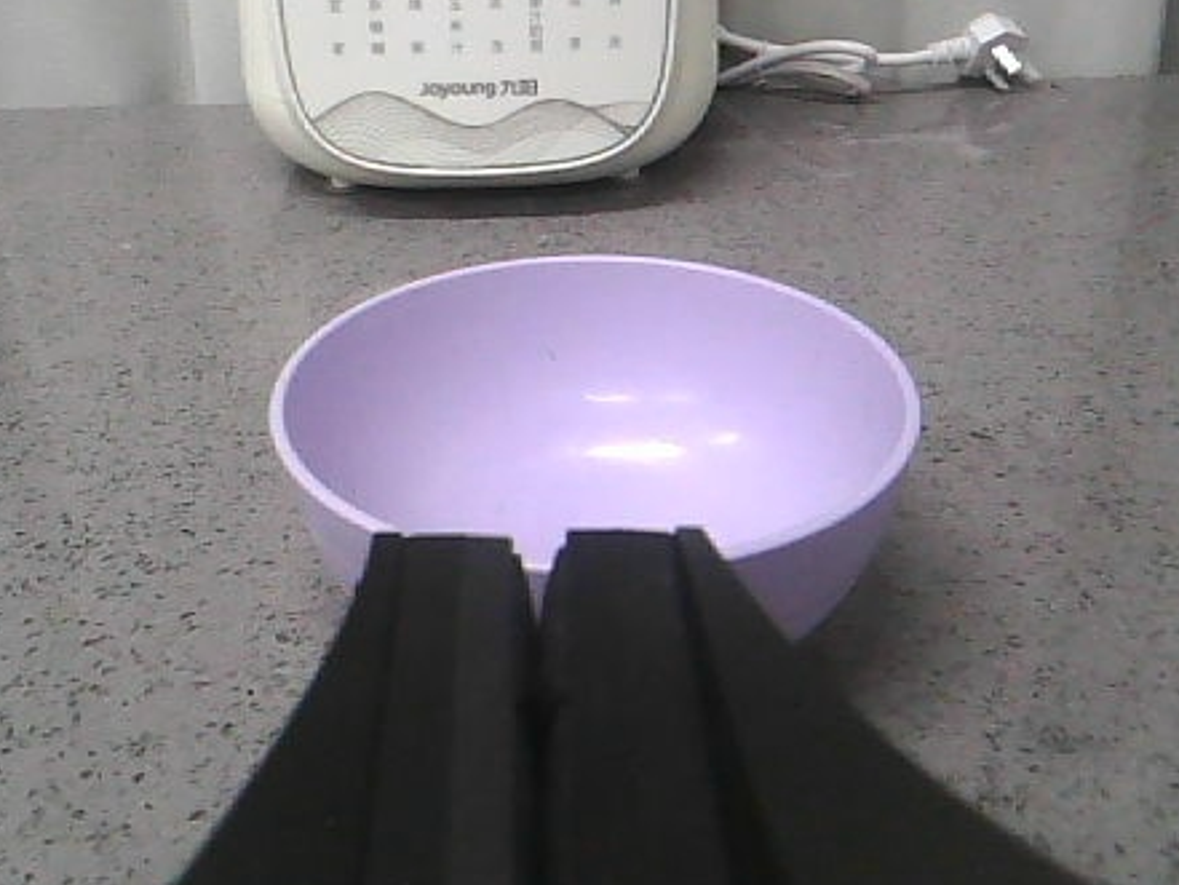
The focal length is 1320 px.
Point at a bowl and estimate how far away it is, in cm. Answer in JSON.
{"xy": [528, 399], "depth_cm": 33.1}
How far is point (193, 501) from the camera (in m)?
0.348
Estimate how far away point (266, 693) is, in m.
0.280
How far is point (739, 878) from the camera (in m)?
0.072
